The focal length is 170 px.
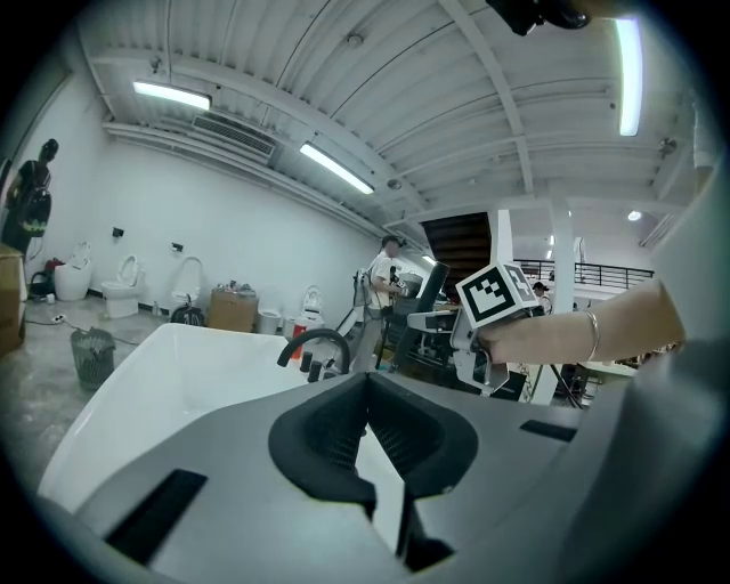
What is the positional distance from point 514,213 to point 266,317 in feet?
22.437

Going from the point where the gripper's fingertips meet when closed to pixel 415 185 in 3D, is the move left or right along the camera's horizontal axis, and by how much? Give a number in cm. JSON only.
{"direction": "right", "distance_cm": 97.3}

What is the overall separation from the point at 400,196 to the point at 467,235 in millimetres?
1875

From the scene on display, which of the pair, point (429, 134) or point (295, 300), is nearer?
point (429, 134)

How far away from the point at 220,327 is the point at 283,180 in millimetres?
3054

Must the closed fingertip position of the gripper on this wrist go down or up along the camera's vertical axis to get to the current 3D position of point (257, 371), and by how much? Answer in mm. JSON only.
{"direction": "down", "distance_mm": 446}

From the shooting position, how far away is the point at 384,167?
2.733 m

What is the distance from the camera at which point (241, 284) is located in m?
3.158

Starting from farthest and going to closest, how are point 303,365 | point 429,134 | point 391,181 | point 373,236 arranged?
1. point 373,236
2. point 391,181
3. point 429,134
4. point 303,365

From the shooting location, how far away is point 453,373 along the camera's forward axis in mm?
2508

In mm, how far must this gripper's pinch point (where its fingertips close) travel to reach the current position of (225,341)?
1424

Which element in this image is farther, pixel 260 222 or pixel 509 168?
pixel 260 222

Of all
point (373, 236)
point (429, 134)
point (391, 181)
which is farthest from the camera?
point (373, 236)

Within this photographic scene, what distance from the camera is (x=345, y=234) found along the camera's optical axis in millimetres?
4740

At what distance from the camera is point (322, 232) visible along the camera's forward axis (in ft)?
13.996

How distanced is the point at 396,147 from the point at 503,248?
2.930 m

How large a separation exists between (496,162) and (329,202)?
342.7 centimetres

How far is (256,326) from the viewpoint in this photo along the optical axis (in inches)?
121.35

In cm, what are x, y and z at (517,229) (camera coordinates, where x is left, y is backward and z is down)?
(-495.5, -451.5, -196.6)

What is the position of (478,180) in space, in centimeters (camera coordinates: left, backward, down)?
(-201.6, -253.5, -198.4)

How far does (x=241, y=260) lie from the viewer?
311.6 centimetres

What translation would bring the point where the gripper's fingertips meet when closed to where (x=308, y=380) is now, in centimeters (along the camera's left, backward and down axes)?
(33.9, -74.9, 45.5)

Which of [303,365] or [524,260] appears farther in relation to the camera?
[524,260]

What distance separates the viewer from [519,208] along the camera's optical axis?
2.382 m

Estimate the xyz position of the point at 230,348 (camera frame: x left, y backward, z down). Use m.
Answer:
(0.965, -0.985, 0.421)

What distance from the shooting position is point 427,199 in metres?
3.545

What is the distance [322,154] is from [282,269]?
2556 millimetres
